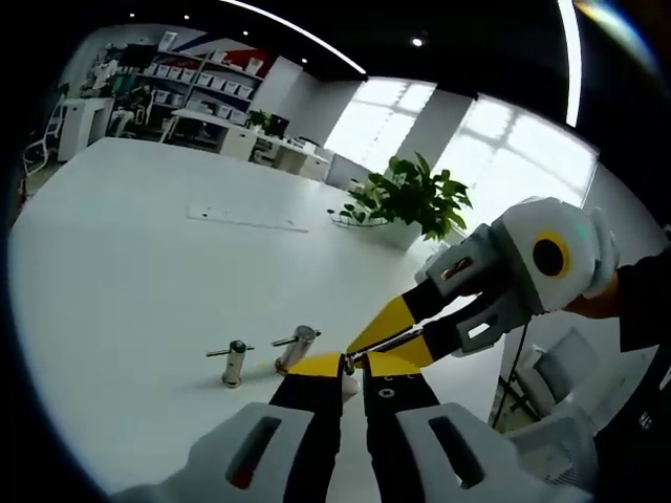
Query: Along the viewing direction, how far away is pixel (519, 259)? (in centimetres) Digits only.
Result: 11.2
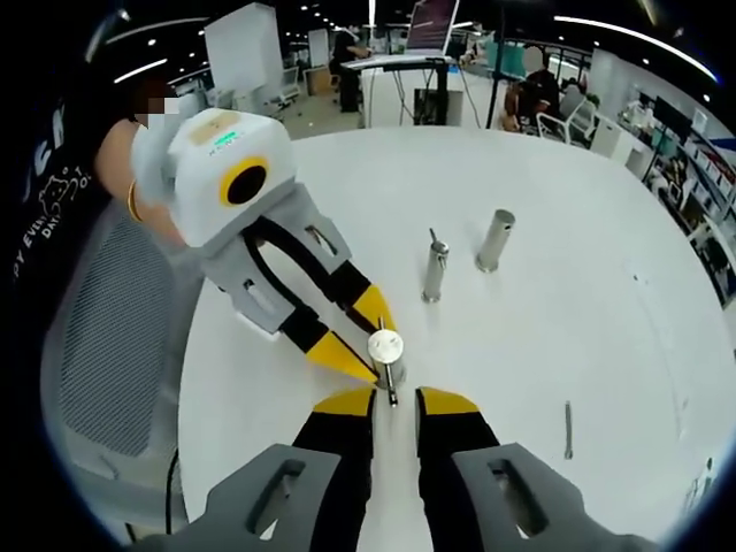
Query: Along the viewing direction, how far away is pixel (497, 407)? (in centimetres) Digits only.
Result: 15.6
